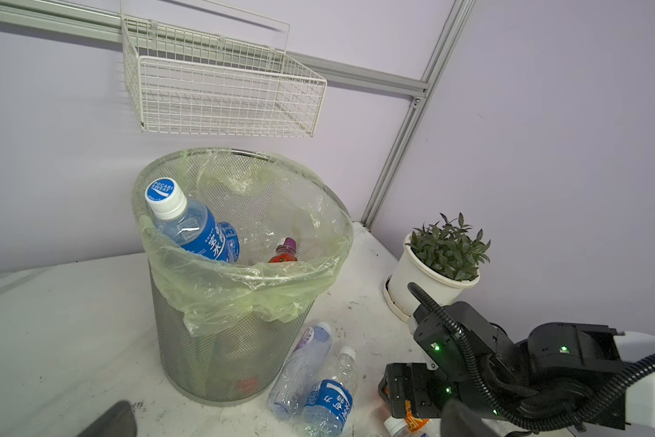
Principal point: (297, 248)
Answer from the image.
1. Determine where the small red-labelled bottle lies with respect to the gripper's fingertips, reporting x, y, z in mm with camera axes x forward, y right, z down.
(376, -12, -42)
